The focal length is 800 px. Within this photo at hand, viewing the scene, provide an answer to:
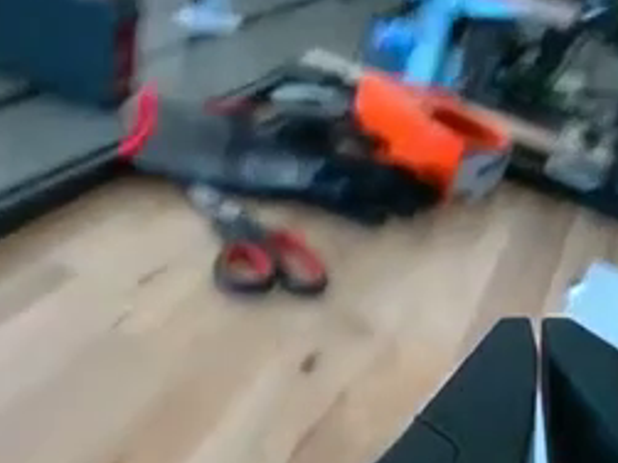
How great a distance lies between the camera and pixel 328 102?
74.6 cm

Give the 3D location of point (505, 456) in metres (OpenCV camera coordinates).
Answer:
(0.016, 0.019, 0.064)

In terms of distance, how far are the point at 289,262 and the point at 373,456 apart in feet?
0.554

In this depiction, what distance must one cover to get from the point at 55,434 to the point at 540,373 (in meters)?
0.346

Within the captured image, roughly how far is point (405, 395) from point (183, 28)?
135.22 inches

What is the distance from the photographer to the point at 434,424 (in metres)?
0.071

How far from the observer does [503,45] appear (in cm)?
227.6

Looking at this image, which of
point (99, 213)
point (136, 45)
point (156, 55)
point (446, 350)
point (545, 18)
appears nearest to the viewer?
point (446, 350)

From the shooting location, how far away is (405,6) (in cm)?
213.6

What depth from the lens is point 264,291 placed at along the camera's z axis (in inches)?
20.49

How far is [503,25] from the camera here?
228.4cm

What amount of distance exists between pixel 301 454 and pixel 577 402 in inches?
13.31

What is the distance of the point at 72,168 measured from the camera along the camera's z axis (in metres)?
0.586

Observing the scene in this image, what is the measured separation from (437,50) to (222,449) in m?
1.903

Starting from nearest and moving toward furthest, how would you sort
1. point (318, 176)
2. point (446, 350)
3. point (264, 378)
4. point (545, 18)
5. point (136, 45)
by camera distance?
1. point (264, 378)
2. point (446, 350)
3. point (318, 176)
4. point (545, 18)
5. point (136, 45)

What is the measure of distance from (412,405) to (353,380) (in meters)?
0.037

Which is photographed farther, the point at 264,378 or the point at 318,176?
the point at 318,176

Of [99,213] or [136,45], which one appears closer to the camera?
[99,213]

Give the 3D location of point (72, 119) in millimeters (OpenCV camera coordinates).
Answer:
(-824, -404, 3049)

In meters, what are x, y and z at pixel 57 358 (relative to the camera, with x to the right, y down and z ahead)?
(-0.125, 0.065, 0.441)

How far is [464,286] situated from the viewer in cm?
56.0

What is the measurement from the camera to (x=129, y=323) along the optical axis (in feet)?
1.551

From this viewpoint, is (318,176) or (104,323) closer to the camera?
(104,323)
